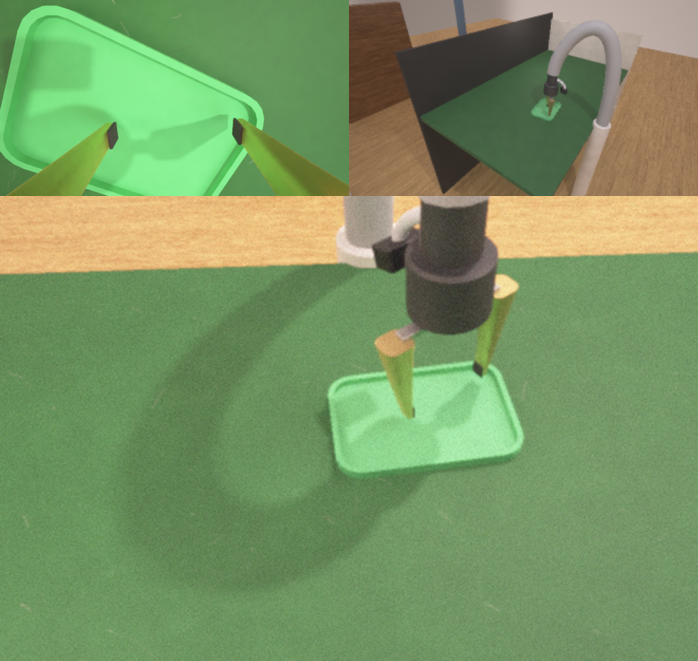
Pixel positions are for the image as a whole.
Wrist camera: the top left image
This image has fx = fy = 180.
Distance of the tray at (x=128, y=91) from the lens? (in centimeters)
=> 14.0 centimeters
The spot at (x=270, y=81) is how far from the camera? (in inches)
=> 5.7 inches
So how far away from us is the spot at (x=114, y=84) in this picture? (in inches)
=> 5.4 inches
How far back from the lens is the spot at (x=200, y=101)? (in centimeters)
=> 14.5 centimeters
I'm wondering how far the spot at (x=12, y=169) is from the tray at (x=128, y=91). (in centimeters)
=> 12.7 centimeters
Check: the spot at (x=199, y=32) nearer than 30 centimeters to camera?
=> Yes
